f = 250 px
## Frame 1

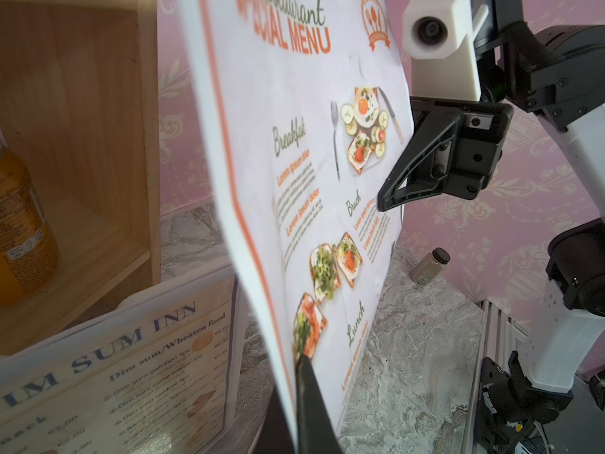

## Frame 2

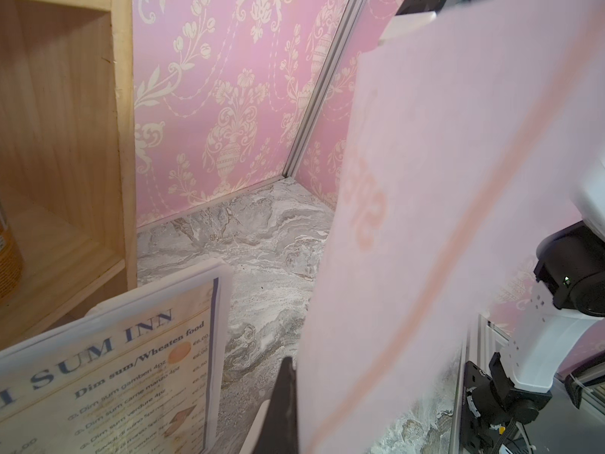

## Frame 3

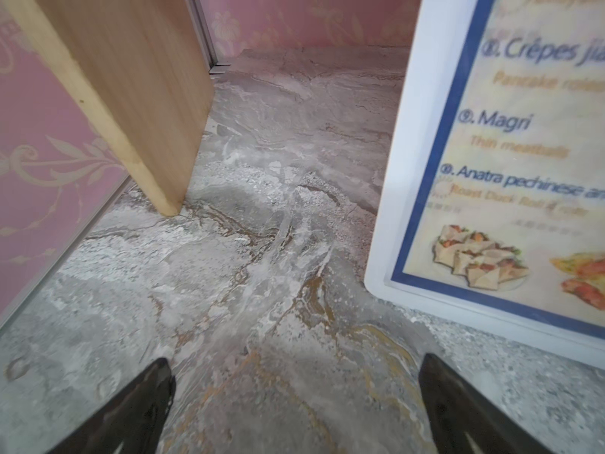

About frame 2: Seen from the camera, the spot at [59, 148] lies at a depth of 0.210 meters.
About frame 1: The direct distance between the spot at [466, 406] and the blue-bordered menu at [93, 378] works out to 0.650 meters.
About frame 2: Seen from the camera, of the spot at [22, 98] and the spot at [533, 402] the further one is the spot at [533, 402].
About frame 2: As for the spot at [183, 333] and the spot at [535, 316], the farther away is the spot at [535, 316].
